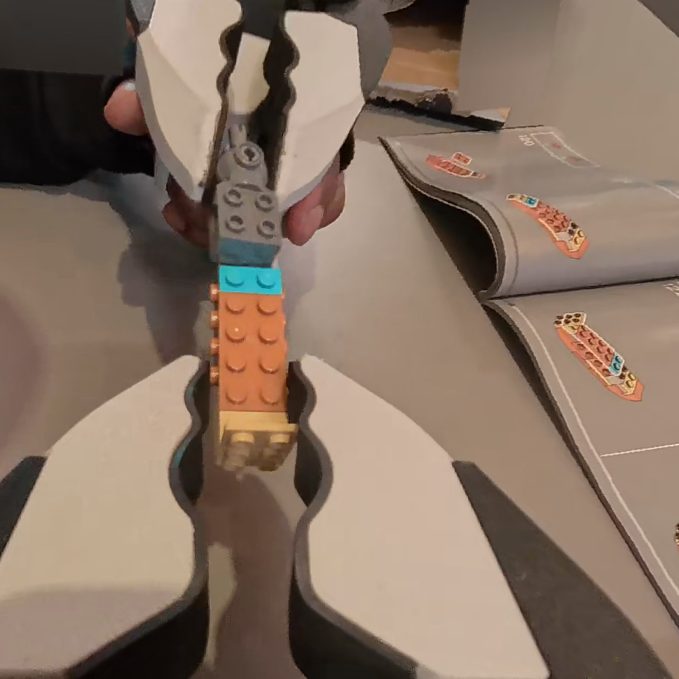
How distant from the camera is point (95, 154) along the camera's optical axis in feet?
1.00

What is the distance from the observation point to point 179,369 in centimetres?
11.4

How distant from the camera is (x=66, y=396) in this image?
226 mm

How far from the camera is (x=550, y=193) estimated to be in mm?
325

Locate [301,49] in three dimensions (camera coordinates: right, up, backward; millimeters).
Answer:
(-15, 90, -191)

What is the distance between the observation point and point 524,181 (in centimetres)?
36.1

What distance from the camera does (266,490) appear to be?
0.701 ft

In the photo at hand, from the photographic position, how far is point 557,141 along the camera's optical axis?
1.411 feet

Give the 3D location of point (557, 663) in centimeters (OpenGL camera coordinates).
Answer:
(2.4, -3.8, -6.6)

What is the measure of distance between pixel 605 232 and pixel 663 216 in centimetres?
3.5

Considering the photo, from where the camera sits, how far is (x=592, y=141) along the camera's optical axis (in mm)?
443

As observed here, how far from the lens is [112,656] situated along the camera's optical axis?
0.06 m

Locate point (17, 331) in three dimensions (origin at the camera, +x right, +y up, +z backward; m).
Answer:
(-0.152, 0.003, -0.245)
